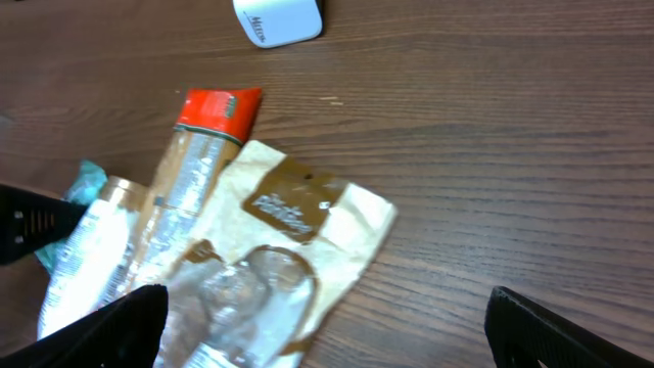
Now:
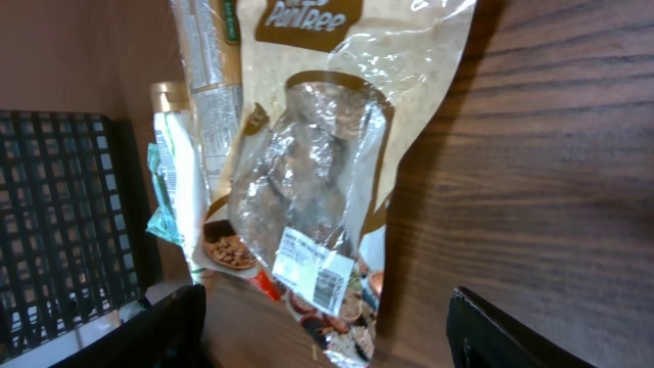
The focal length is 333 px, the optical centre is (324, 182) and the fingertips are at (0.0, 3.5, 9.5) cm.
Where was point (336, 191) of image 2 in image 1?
[252, 323]
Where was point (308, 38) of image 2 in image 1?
[285, 229]
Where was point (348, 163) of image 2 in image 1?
[270, 305]
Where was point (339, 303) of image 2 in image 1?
out of view
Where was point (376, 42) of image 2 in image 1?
[325, 250]
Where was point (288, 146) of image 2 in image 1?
[233, 283]
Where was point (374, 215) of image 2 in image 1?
[294, 343]
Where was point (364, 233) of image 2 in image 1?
[277, 355]
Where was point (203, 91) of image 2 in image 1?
[176, 211]
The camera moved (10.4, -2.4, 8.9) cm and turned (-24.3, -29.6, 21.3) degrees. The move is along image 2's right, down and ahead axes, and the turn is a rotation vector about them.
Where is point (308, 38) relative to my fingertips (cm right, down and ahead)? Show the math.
Same point in image 1: (285, 229)
Lens distortion: small
With the camera's turn undone = (285, 229) rotated by (24.3, 29.6, -21.3) degrees = (458, 59)
Disparity in x = 458 − 308 = 150 px
Pixels from centre = 458 − 324 = 134 px
Depth = (focal length × move right − pixels from centre × move ahead) ÷ disparity = (333 × 10.4 − 134 × 8.9) ÷ 150 = (3463.2 − 1192.6) ÷ 150 = 2270.6 ÷ 150 = 15.1 cm
Right of the camera = (x − centre x) × depth ÷ focal length = (308 − 324) × 15.1 ÷ 333 = -0.7 cm
Down from the camera = (y − centre y) × depth ÷ focal length = (38 − 182) × 15.1 ÷ 333 = -6.5 cm
Offset = (right, down, depth) − fingertips = (-0.7, -6.5, 15.1) − (0.0, 3.5, 9.5) = (-0.7, -10.0, 5.6) cm
If I closed now, would that point be between the fingertips? no
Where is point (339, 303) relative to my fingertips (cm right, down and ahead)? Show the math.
Same point in image 1: out of view, so can't triangulate
Estimated depth ≈ 18.1 cm
Right of the camera = (x − centre x) × depth ÷ focal length = (339 − 324) × 18.1 ÷ 333 = 0.8 cm
Down from the camera = (y − centre y) × depth ÷ focal length = (303 − 182) × 18.1 ÷ 333 = 6.6 cm
Offset = (right, down, depth) − fingertips = (0.8, 6.6, 18.1) − (0.0, 3.5, 9.5) = (0.8, 3.1, 8.6) cm
If I closed now, would that point be between the fingertips? no
